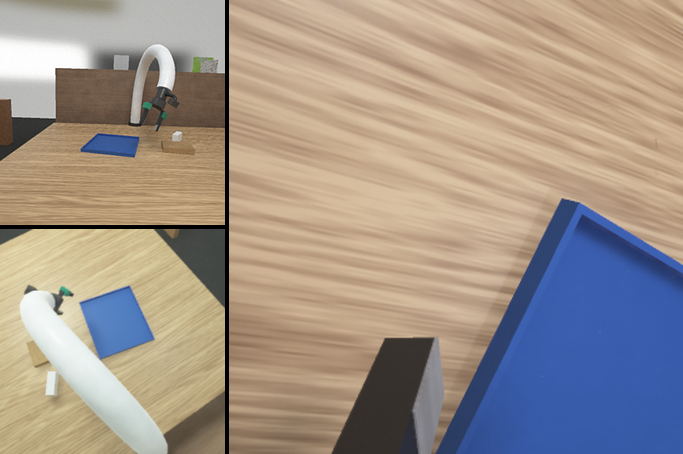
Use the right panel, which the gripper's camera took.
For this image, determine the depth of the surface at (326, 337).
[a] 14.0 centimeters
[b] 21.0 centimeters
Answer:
b
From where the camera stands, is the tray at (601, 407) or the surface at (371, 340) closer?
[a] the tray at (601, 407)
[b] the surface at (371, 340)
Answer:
b
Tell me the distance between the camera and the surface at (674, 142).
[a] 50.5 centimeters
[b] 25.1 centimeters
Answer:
b
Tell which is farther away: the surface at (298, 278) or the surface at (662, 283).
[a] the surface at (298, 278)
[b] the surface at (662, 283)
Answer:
b
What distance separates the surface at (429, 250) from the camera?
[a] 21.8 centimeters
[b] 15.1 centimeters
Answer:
a
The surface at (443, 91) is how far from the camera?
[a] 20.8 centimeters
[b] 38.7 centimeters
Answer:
a
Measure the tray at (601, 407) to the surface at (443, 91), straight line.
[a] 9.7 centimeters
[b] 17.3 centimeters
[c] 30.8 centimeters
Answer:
b
